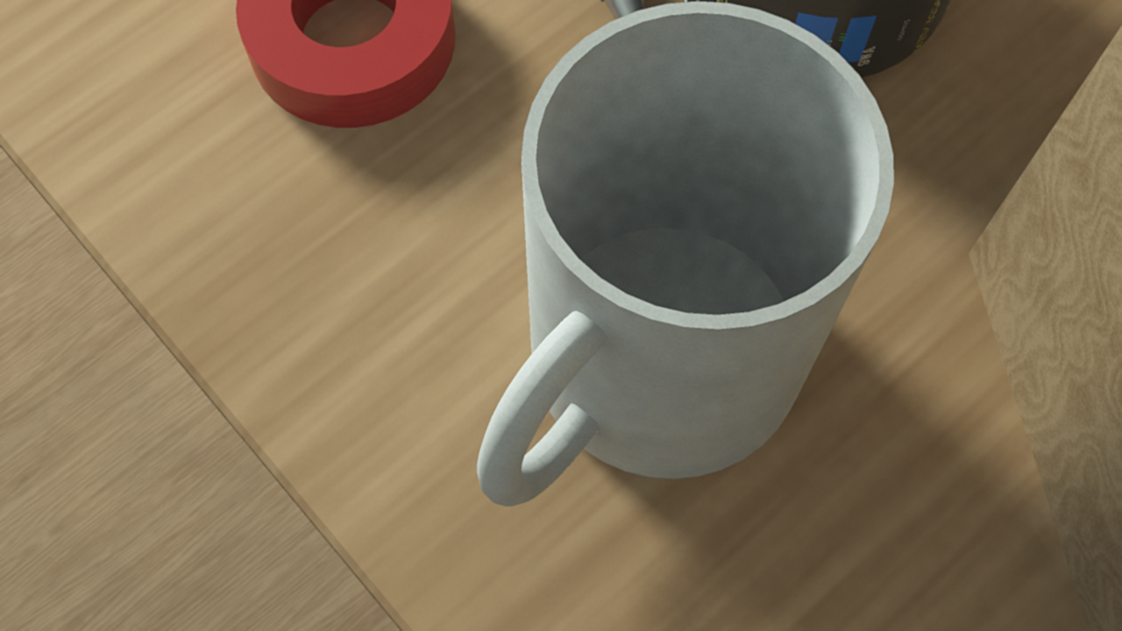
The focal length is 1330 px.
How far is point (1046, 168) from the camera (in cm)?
33.3
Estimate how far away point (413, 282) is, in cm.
38.9
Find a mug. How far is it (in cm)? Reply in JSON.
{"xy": [685, 218], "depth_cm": 38.5}
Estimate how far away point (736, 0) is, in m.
0.388
